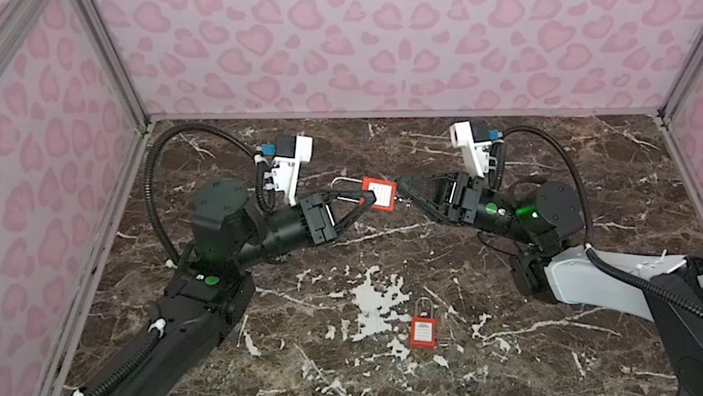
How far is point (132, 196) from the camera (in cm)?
110.1
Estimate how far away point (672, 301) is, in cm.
49.9
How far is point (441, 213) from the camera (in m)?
0.704
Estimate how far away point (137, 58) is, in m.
1.152
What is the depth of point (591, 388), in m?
0.852
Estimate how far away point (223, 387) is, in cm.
86.2
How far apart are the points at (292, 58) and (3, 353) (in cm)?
71.2
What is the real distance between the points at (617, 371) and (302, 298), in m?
0.521
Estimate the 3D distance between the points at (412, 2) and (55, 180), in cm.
72.3
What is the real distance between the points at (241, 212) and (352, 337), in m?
0.402
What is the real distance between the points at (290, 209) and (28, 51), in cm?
56.0
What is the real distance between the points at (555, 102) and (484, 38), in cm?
26.0
